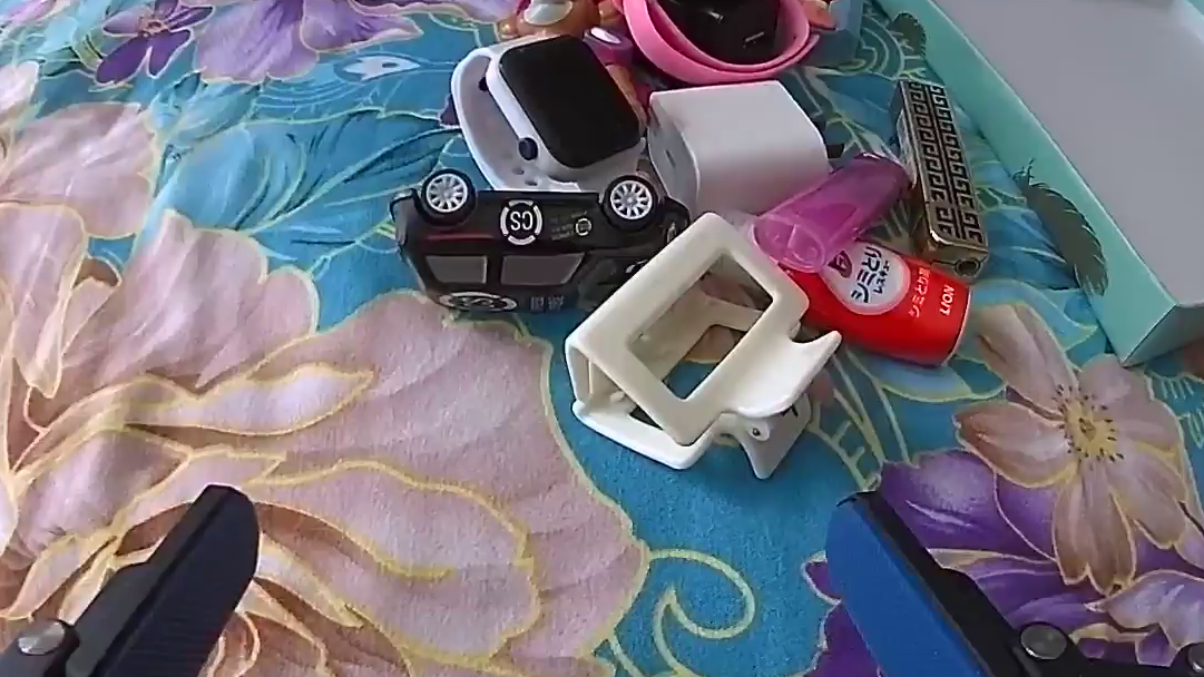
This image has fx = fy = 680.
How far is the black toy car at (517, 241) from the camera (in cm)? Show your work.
True size ≈ 6.3 cm
Opposite edges: (397, 239), (664, 245)
Apparent size = √((664 - 397)² + (245 - 239)²) = 267 px
Depth = focal length × true size / apparent size = 680 × 6.3 / 267 = 16.0 cm
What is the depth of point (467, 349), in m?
0.172
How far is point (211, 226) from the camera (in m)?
0.204
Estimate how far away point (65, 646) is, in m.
0.061
